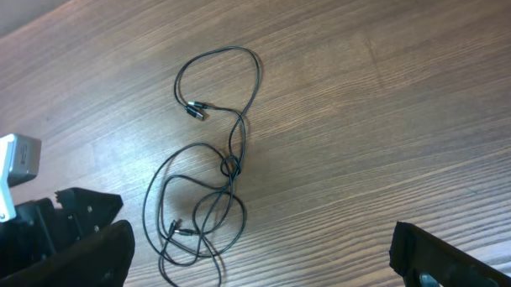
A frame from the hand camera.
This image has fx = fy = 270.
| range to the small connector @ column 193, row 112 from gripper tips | 36.6 centimeters |
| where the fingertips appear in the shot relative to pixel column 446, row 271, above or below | above |
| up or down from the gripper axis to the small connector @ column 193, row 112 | down |
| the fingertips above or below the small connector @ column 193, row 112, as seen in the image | below |
